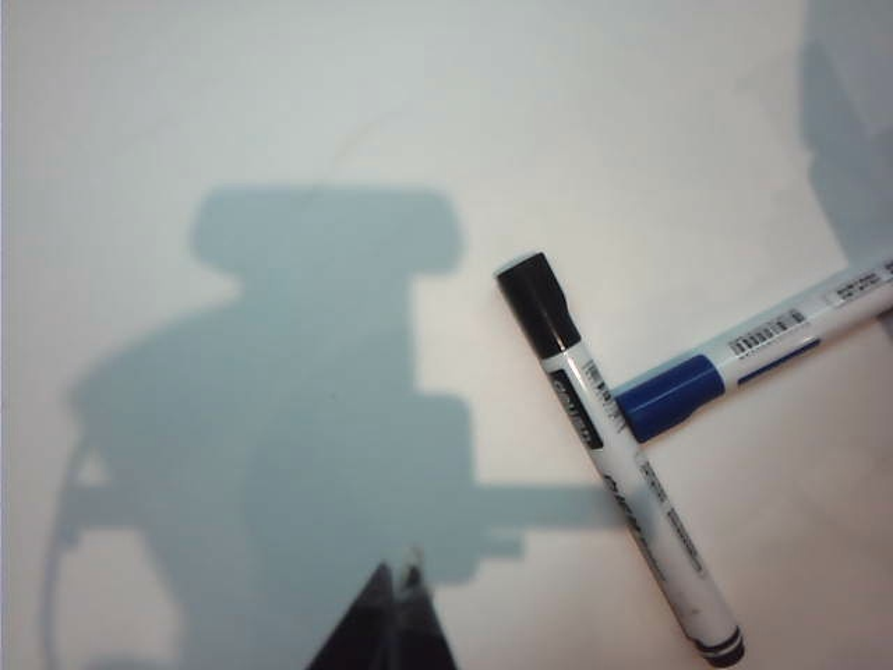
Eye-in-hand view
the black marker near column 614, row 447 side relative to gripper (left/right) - Right
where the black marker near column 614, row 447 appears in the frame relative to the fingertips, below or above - Above
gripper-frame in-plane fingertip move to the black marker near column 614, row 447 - 2.2 inches to the right, then 1.8 inches down
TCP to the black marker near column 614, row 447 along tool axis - 3.6 inches
